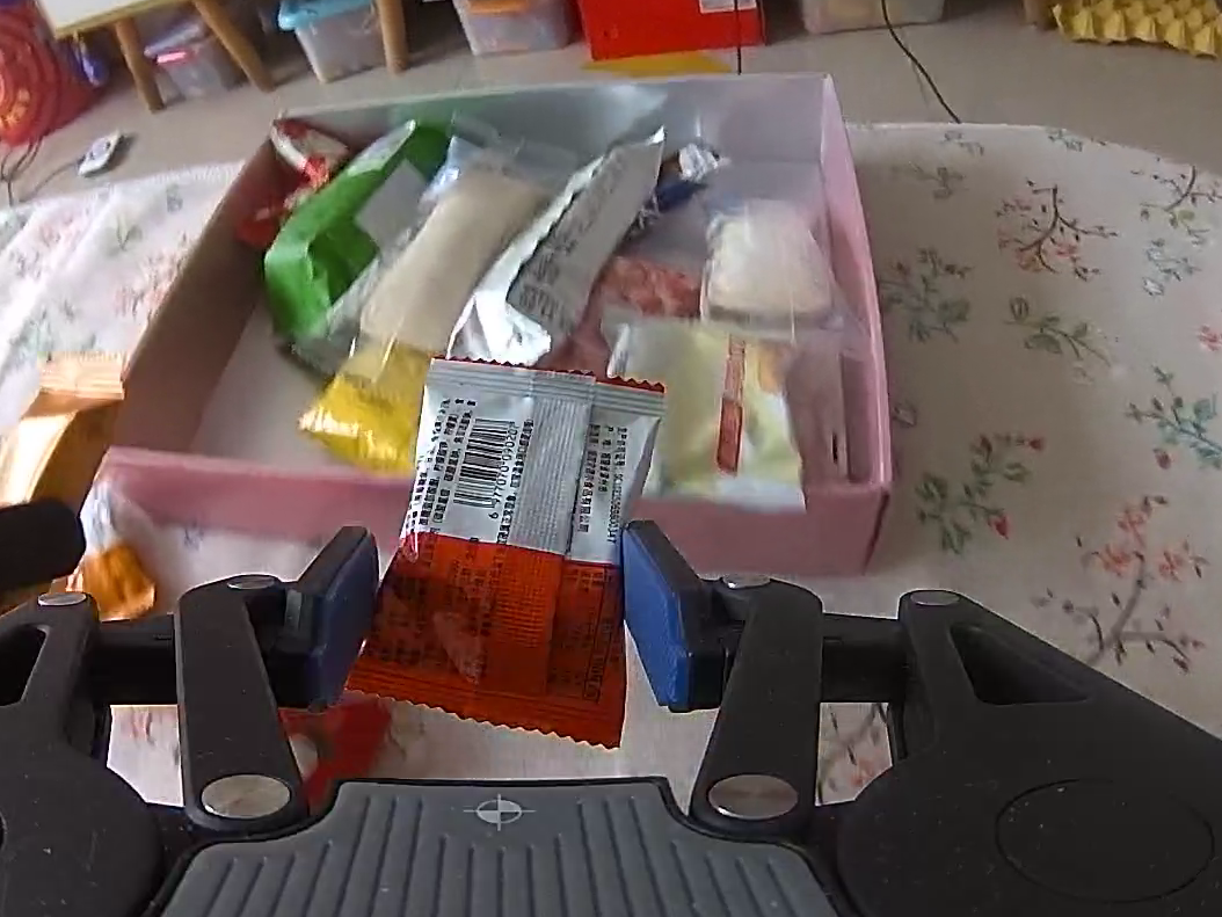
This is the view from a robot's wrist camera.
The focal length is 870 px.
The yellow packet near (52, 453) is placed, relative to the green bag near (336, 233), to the left in this shot.
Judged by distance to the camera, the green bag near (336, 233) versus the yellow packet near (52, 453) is farther.
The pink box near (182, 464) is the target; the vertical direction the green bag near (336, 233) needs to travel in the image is down.
